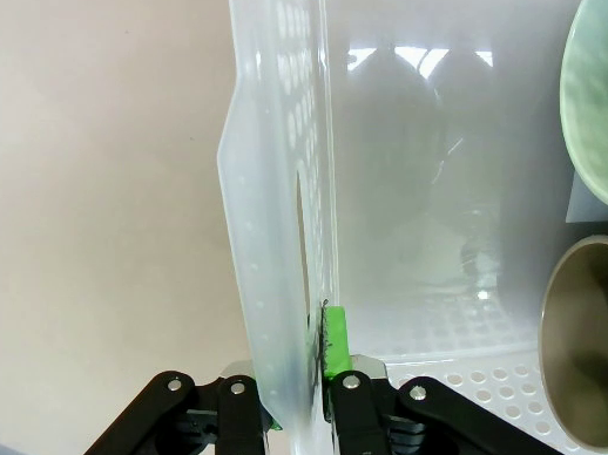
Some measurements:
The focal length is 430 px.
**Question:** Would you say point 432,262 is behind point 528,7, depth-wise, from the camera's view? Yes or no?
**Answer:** Yes

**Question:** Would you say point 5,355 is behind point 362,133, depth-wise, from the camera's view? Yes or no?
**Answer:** Yes

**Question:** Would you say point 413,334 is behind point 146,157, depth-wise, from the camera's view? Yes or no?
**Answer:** Yes

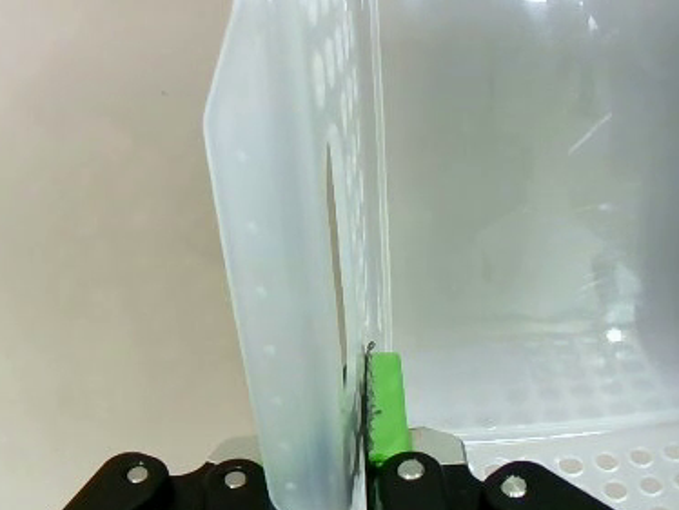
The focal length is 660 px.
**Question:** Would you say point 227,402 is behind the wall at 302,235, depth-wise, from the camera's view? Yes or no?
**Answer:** Yes

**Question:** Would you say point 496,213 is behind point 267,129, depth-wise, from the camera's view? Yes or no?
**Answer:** Yes

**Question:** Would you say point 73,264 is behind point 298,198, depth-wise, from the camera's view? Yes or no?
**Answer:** Yes

